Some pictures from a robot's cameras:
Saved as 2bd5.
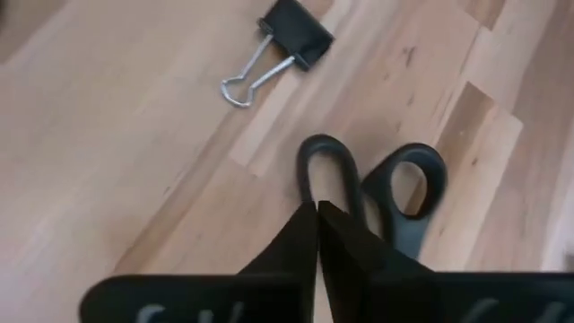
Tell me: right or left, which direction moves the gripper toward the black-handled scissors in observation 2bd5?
Right.
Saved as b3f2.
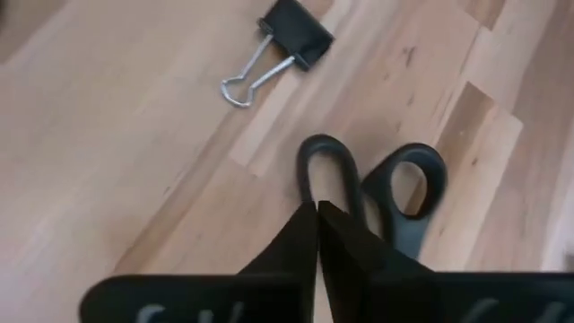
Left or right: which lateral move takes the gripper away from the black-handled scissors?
Left.
